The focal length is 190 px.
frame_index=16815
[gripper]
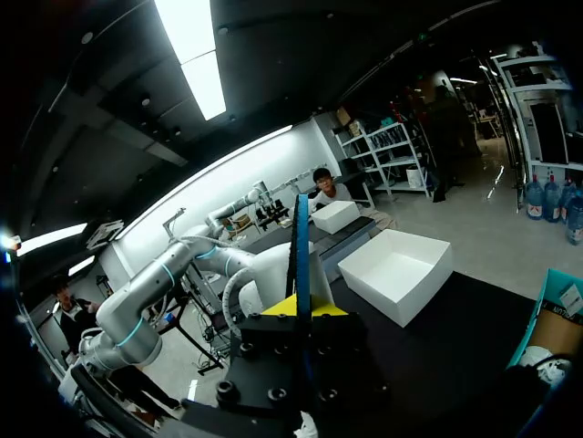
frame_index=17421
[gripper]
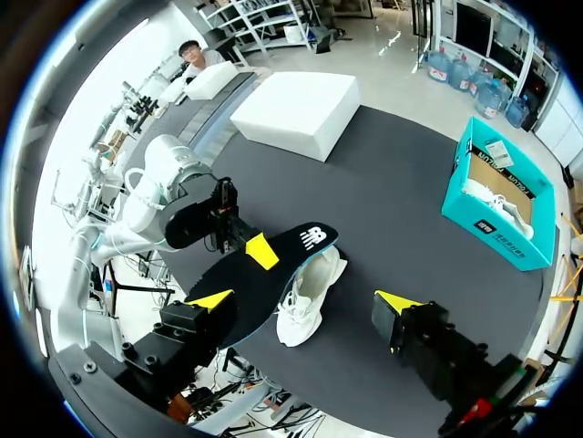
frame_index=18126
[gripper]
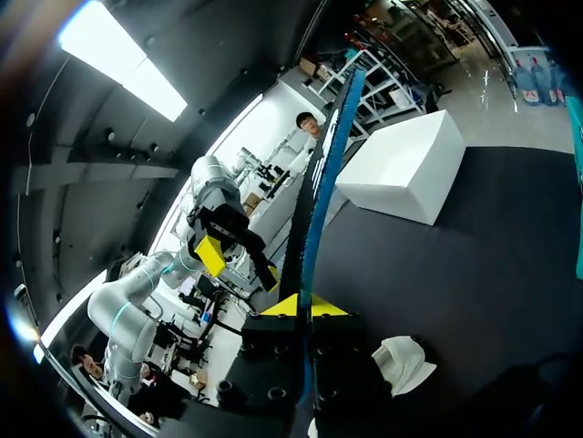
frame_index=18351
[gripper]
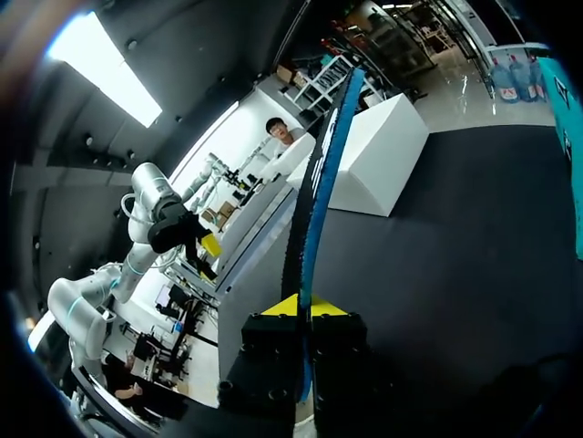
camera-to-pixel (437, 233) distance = 0.26 m
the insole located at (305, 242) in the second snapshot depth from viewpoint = 0.27 m
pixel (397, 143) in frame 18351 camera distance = 0.36 m
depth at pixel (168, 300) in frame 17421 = 1.58 m
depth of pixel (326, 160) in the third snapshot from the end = 0.59 m
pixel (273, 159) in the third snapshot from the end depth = 0.65 m
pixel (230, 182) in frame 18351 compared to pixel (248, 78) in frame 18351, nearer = Pixel (230, 182) in frame 18351
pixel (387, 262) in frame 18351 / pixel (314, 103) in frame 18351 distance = 4.51 m
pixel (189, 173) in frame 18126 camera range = 3.97 m
